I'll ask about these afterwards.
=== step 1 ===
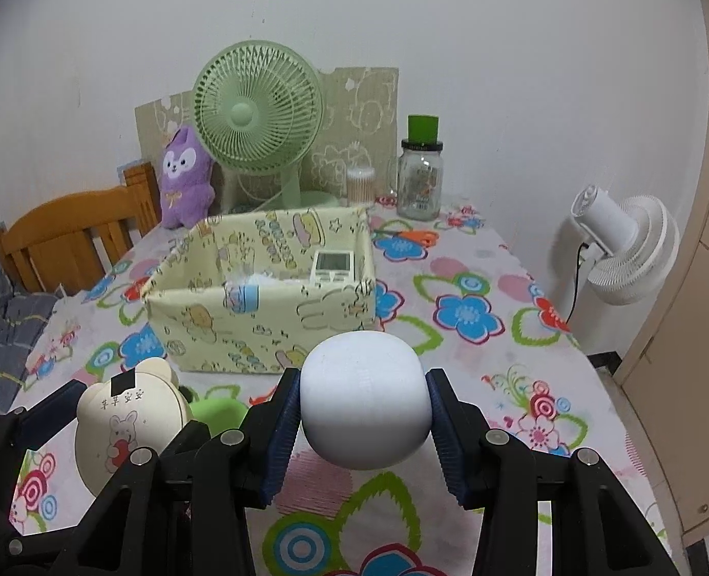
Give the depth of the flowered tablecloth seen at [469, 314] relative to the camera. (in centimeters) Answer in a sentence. I'd say 33.7 centimetres.
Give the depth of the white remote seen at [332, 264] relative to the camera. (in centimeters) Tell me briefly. 33.0 centimetres or so.
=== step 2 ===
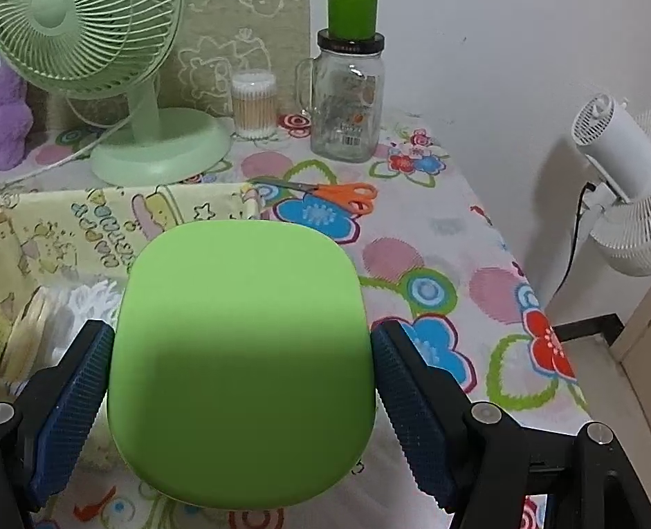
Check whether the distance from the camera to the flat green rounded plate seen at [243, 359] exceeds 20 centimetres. No
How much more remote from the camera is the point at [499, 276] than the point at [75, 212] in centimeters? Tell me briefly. 11.0 centimetres, approximately.
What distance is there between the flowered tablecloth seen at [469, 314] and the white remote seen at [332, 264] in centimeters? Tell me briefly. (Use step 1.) approx 16.1 centimetres
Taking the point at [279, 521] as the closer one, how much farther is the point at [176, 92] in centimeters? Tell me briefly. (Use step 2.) Looks like 32.3 centimetres.
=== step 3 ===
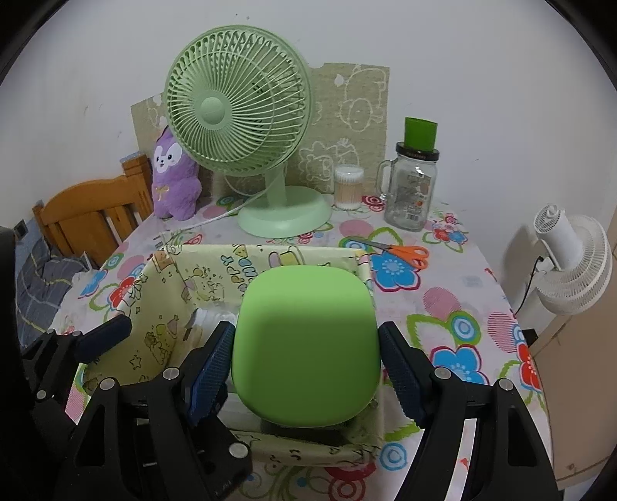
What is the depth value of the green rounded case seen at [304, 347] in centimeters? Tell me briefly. Somewhere near 10.9 centimetres.
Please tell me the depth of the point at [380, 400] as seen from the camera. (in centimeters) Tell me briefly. 9.9 centimetres from the camera.
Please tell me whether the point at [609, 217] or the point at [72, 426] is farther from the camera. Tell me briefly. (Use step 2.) The point at [609, 217].
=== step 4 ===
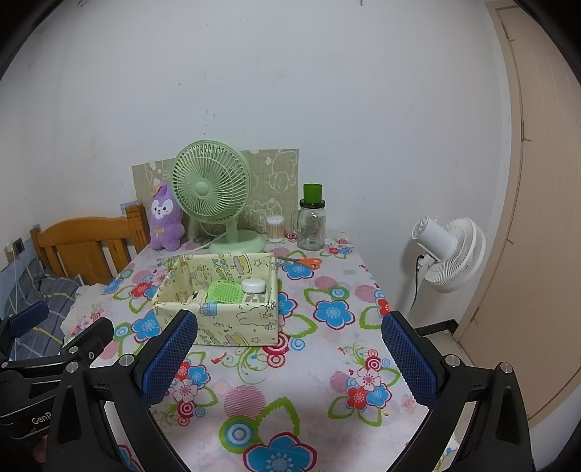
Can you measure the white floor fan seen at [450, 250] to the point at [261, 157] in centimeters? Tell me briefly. Roughly 70.7 centimetres.
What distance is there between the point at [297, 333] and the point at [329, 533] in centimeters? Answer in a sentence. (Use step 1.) I'd say 15.0 centimetres.
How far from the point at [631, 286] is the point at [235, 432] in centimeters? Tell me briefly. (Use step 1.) Looks like 73.1 centimetres.
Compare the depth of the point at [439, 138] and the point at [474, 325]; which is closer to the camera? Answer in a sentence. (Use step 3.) The nearer one is the point at [474, 325].
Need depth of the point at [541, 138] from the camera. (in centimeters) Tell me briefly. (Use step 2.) 67.0 centimetres.
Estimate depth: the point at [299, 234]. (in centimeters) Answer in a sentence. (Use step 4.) I'd estimate 65.8 centimetres.
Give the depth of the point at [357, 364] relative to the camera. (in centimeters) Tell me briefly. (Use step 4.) Depth: 30.9 centimetres.
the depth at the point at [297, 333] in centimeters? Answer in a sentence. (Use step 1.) The camera is 24.0 centimetres from the point at [297, 333].
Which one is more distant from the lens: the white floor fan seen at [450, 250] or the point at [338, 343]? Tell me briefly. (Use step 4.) Probably the white floor fan seen at [450, 250].
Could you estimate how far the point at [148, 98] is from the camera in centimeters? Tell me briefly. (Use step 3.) Around 36.4 centimetres.
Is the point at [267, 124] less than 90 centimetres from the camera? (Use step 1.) Yes
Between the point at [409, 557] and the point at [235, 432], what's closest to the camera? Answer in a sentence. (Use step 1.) The point at [235, 432] is in front.
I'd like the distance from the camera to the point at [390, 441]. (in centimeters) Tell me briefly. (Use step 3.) 15.1 centimetres, roughly.
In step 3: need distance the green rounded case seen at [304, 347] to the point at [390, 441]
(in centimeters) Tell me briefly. About 13.8 centimetres.
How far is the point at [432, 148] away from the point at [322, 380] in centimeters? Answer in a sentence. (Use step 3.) That's roughly 35.2 centimetres.
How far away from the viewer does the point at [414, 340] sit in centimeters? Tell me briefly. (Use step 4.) Somewhere near 7.8 centimetres.
